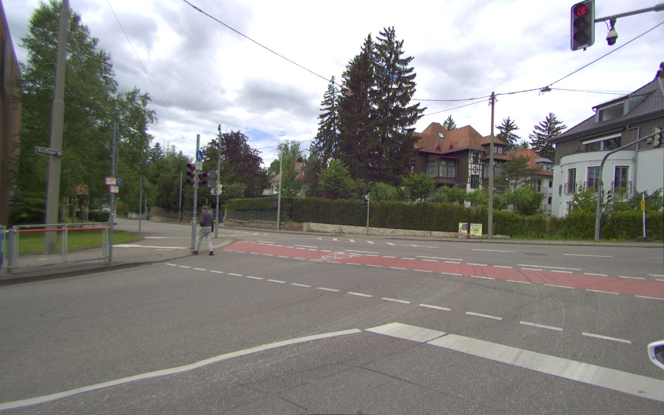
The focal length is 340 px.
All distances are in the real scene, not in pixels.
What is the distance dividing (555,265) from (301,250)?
7881 mm

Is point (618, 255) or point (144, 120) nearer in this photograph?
point (618, 255)

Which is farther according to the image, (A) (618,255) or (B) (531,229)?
(B) (531,229)

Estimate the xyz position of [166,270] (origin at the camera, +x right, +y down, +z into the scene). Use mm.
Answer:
(-4197, 1450, 8480)

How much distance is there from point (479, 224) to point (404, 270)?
64.4 feet

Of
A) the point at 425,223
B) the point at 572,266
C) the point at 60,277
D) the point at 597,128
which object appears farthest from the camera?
the point at 597,128

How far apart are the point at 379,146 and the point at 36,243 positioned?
3392 centimetres

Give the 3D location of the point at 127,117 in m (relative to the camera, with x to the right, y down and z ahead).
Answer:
(-12.52, -5.39, 20.56)

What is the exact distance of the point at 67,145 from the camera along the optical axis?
1682 cm

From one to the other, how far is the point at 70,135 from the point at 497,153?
50431mm

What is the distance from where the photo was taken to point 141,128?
2083cm

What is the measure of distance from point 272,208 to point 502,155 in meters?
35.3

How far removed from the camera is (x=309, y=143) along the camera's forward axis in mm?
61944

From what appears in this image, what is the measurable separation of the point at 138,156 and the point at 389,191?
22.5 m

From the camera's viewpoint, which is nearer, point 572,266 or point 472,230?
point 572,266

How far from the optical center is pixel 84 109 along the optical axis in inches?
692

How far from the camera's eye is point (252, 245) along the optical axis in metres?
13.9

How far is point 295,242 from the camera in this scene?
15563 mm

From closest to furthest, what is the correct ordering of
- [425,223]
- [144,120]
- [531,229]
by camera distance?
[144,120] < [531,229] < [425,223]

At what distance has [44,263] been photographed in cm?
816

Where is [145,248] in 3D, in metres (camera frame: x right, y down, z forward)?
(-6.65, 1.30, 11.98)

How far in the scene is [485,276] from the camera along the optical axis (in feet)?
25.1

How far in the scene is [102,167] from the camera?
61.2ft
